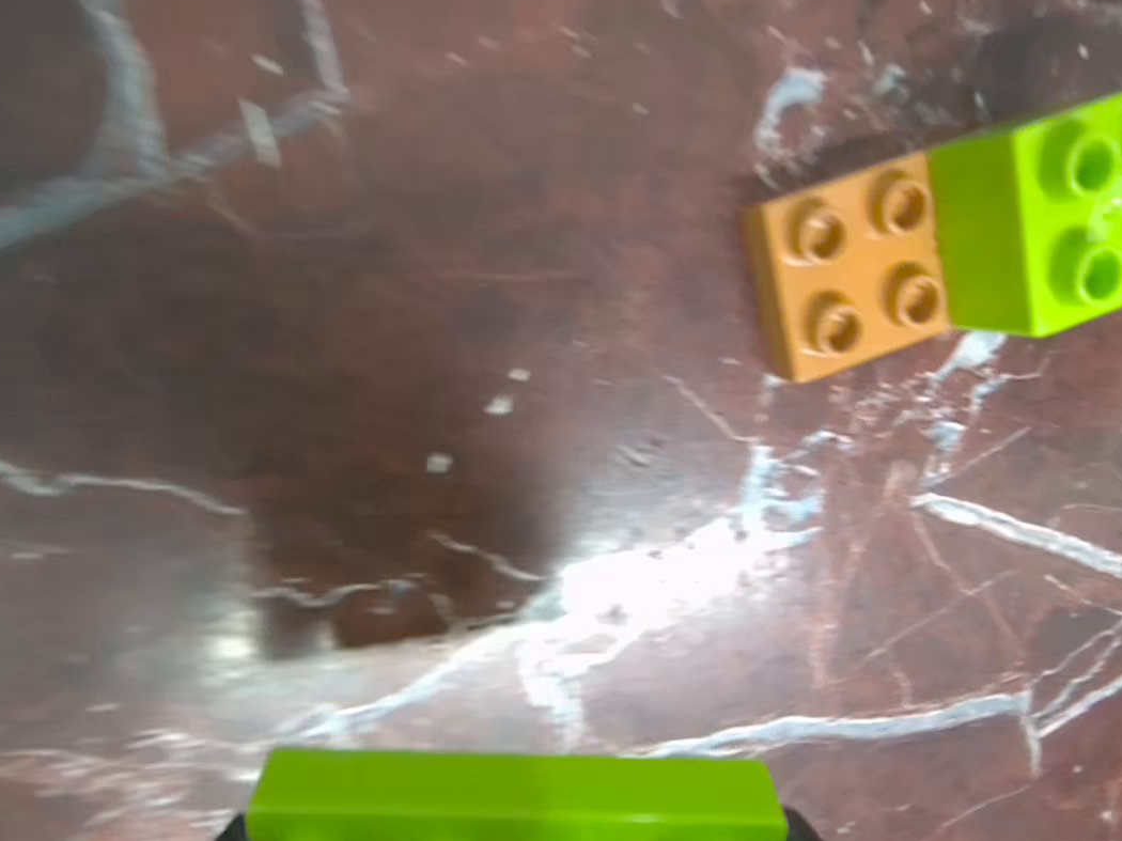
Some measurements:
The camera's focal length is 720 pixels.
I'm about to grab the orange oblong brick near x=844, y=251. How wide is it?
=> 3.4 cm
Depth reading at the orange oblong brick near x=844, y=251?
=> 12.9 cm
